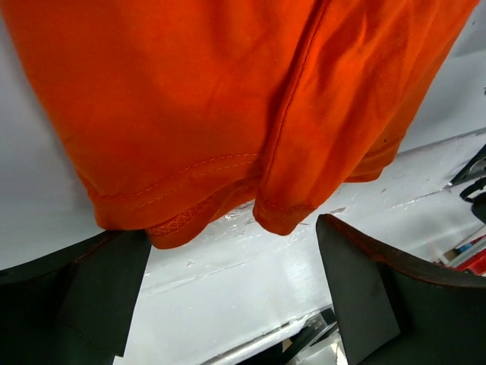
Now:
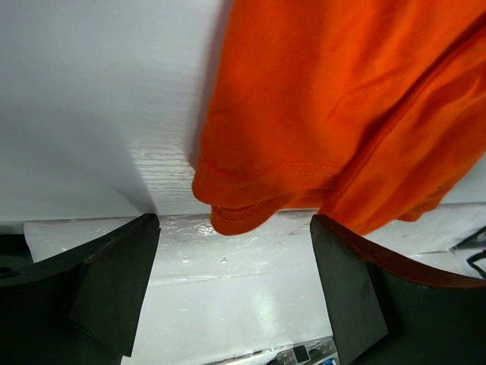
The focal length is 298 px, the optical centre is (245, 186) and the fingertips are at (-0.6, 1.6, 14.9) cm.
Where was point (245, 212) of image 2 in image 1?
[174, 223]
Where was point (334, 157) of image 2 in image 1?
[244, 144]
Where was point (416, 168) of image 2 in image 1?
[341, 131]
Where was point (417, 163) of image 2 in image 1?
[340, 126]
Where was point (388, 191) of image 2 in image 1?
[318, 163]
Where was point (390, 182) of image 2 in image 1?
[315, 154]
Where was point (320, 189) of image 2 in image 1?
[249, 177]
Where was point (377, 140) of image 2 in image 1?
[282, 114]
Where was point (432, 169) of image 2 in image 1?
[357, 129]
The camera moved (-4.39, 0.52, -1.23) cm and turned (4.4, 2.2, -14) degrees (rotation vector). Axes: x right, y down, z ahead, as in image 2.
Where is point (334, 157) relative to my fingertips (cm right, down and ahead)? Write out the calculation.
Match in image 1: (244, 144)
Lens distortion: small
Without the rotation = (244, 144) rotated by (-4.4, -2.2, 14) degrees = (240, 167)
Disparity in x = 240 − 334 = -94 px
Pixels from centre = 240 − 245 = -5 px
Depth = (focal length × move right − pixels from centre × move ahead) ÷ disparity = (298 × (-4.39) − (-5) × (-1.23)) ÷ (-94) = (-1308.22 − 6.15) ÷ (-94) = -1314.37 ÷ (-94) = 14.0 cm
Right of the camera = (x − centre x) × depth ÷ focal length = (334 − 245) × 14.0 ÷ 298 = 4.2 cm
Down from the camera = (y − centre y) × depth ÷ focal length = (157 − 186) × 14.0 ÷ 298 = -1.4 cm
From the fingertips = (right, down, depth) − fingertips = (4.2, -1.4, 14.0) − (-0.6, 1.6, 14.9) = (4.8, -3.0, -0.9) cm
If I closed now, would that point be between the fingertips? no
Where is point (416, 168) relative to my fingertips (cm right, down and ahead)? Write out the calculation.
Match in image 1: (341, 131)
Lens distortion: small
Without the rotation = (341, 131) rotated by (-4.4, -2.2, 14) degrees = (335, 178)
Disparity in x = 335 − 416 = -81 px
Pixels from centre = 335 − 245 = 90 px
Depth = (focal length × move right − pixels from centre × move ahead) ÷ disparity = (298 × (-4.39) − 90 × (-1.23)) ÷ (-81) = (-1308.22 − (-110.7)) ÷ (-81) = -1197.52 ÷ (-81) = 14.8 cm
Right of the camera = (x − centre x) × depth ÷ focal length = (416 − 245) × 14.8 ÷ 298 = 8.5 cm
Down from the camera = (y − centre y) × depth ÷ focal length = (168 − 186) × 14.8 ÷ 298 = -0.9 cm
From the fingertips = (right, down, depth) − fingertips = (8.5, -0.9, 14.8) − (-0.6, 1.6, 14.9) = (9.1, -2.5, -0.1) cm
If I closed now, would that point be between the fingertips? no
